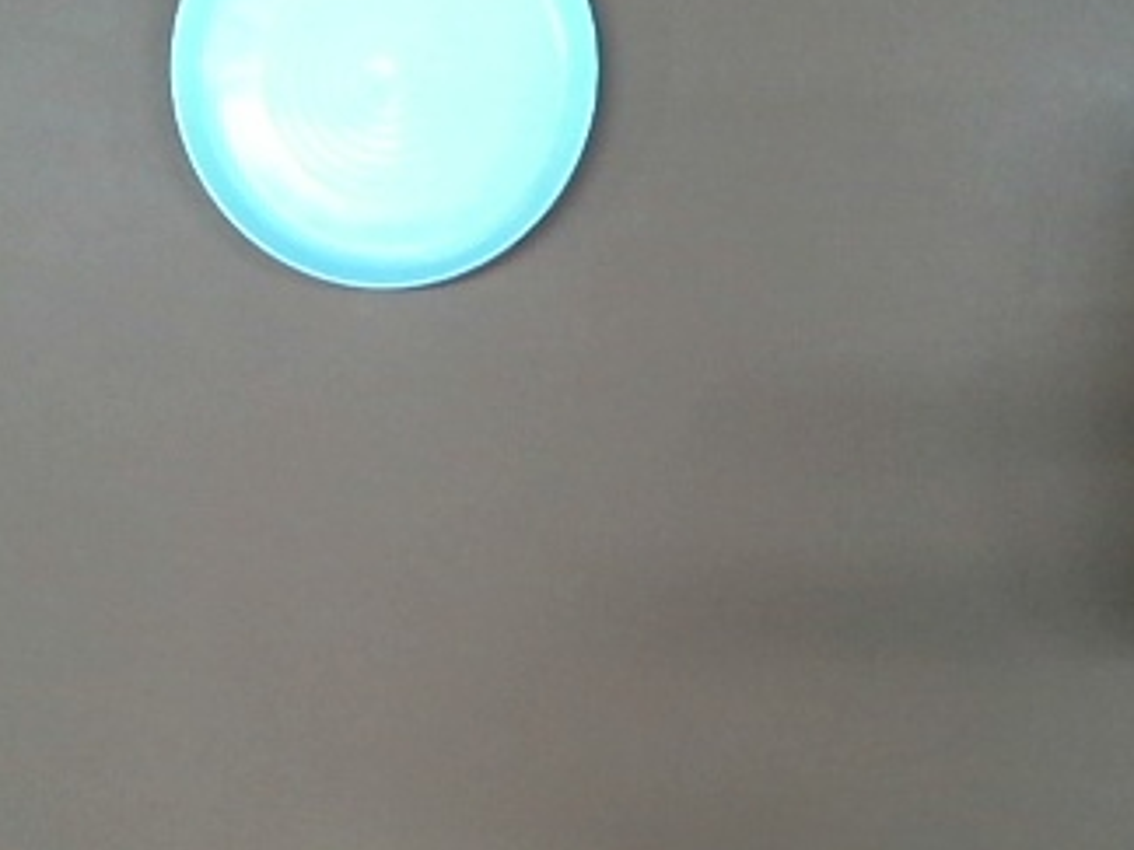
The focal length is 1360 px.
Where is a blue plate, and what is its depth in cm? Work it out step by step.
Position in the image: (386, 57)
Edge pixels: (173, 68), (596, 68)
Size in pixels = 596 - 173 = 423 px
True size ~ 18.4 cm
Distance from the camera = focal length * true size / size in pixels = 1360 * 18.4 / 423 = 59.2 cm
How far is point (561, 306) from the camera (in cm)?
61.5
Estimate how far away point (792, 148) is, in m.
0.599
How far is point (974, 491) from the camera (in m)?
0.621
